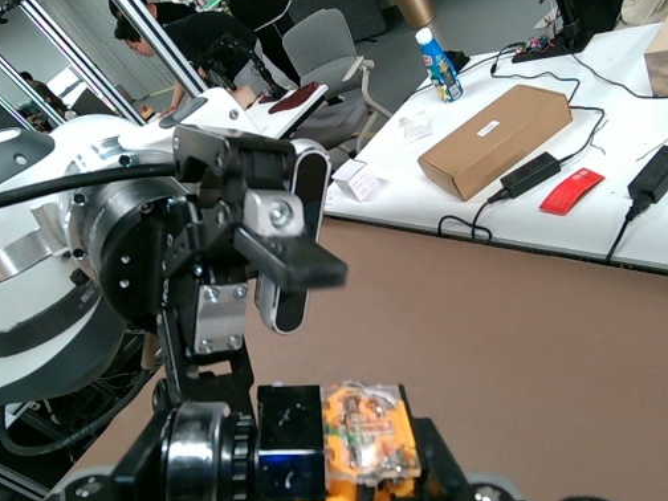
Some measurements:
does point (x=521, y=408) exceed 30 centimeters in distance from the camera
yes
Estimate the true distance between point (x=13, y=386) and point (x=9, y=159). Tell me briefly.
Just about 12.5 centimeters.
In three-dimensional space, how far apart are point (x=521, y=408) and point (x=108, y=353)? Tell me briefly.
It comes to 57.2 centimeters.
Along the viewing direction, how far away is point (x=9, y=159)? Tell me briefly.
Estimated at 26.3 centimeters.
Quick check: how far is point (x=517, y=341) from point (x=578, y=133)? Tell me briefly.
I'd say 50.9 centimeters.
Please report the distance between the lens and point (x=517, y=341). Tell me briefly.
About 77.4 centimeters from the camera.
